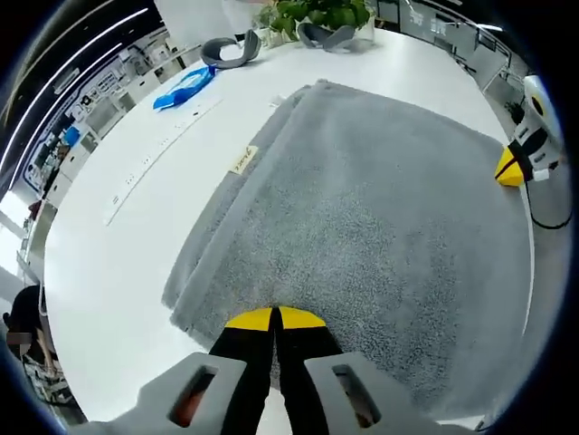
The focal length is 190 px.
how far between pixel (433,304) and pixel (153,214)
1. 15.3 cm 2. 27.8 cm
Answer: 2.
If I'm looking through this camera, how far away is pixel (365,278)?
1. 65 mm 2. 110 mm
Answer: 2.
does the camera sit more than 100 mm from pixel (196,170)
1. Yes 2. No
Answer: 1.
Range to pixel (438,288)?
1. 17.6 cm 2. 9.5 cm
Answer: 2.
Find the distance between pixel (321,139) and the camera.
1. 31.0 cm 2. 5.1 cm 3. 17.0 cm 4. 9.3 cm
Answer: 3.
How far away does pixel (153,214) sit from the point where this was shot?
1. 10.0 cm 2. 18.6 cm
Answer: 2.
